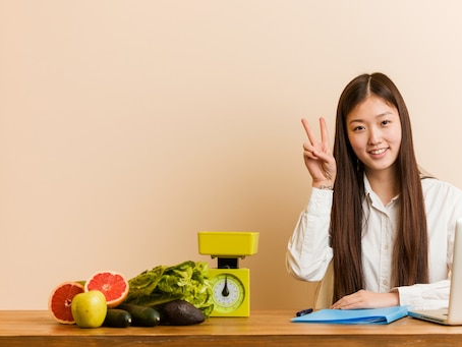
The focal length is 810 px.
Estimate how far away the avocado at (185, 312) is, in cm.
214.1
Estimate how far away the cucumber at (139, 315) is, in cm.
213.5
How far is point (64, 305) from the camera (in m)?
2.193
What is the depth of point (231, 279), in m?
2.422
